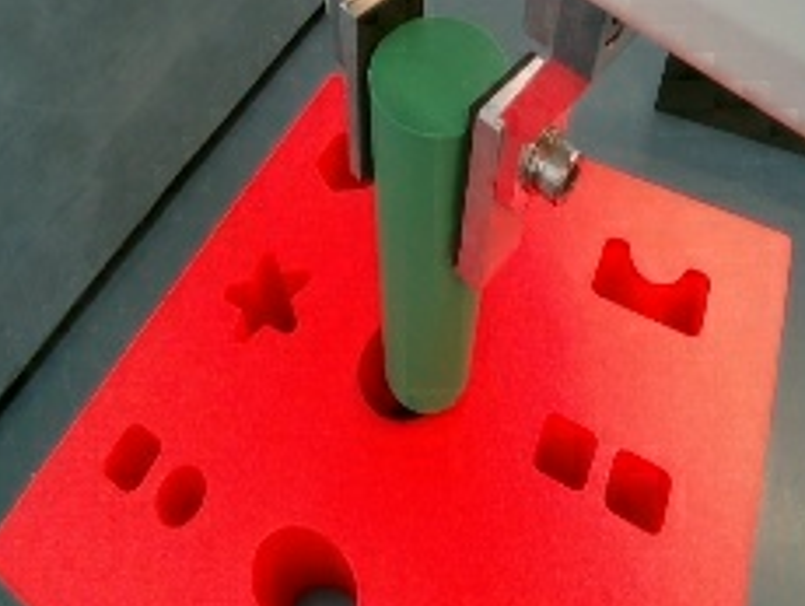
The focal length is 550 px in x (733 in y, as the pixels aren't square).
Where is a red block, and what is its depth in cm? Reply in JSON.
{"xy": [565, 548], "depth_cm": 17.3}
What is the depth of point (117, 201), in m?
0.32
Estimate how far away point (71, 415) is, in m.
0.28
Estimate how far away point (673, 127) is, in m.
0.33
